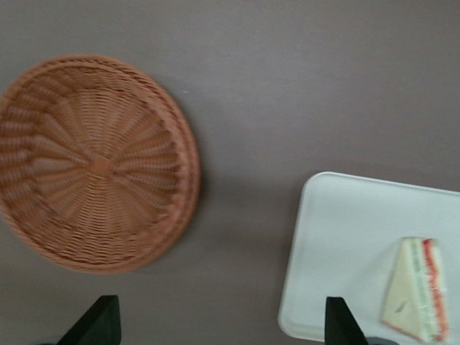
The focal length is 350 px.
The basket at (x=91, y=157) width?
Approx. 289 millimetres
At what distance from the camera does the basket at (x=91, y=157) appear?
Approx. 501 millimetres
